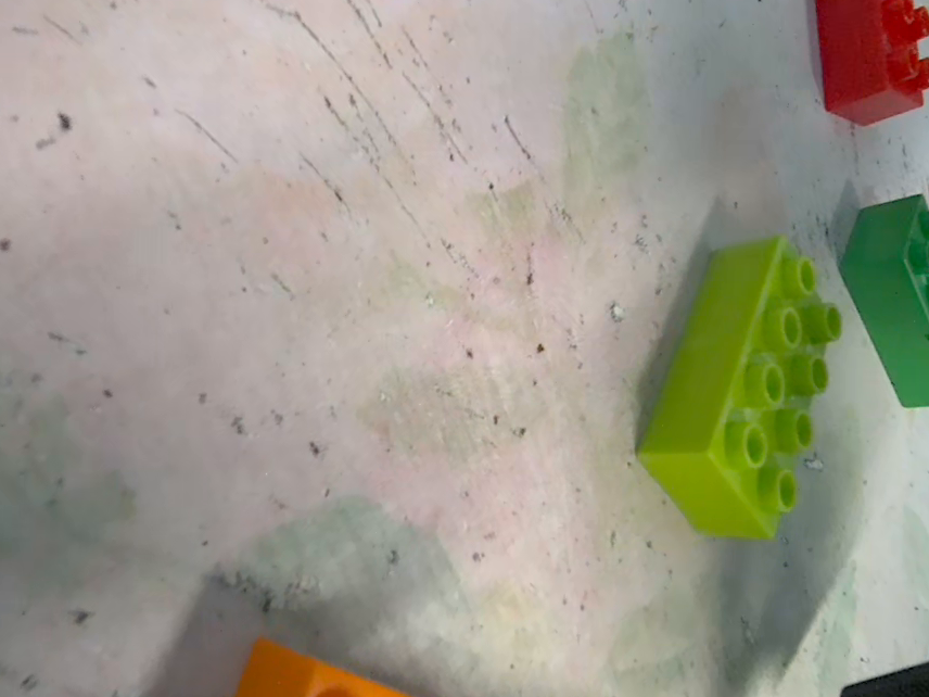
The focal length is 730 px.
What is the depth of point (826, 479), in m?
0.22
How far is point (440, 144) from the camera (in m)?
0.14
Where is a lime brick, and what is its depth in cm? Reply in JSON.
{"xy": [732, 426], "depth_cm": 15.7}
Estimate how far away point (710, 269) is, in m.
0.19
